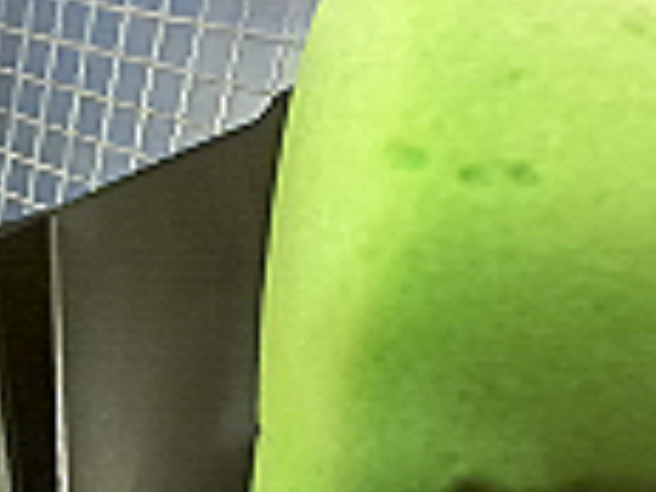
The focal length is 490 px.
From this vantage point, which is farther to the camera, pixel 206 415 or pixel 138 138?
pixel 138 138

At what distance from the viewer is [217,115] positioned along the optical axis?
1.729 ft

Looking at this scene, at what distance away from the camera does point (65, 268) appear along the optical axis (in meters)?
0.323

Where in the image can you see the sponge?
(534, 240)

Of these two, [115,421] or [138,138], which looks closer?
[115,421]

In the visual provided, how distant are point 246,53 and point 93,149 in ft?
0.767

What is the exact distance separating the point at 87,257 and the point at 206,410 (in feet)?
0.439

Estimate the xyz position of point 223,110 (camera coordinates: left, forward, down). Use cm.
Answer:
(11.1, 52.3, -14.4)

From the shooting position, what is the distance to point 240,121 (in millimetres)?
518

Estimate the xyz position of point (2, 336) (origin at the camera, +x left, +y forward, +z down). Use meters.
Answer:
(0.198, 0.293, 0.055)

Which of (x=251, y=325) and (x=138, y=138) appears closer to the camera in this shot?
(x=251, y=325)

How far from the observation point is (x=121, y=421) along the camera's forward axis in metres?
0.283

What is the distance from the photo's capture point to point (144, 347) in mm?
284

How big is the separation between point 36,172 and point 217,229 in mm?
489

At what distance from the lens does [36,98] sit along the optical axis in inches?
24.46

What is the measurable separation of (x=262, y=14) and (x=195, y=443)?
1.353ft

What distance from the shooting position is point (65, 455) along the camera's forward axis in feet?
0.970

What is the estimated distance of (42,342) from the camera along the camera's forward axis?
310mm
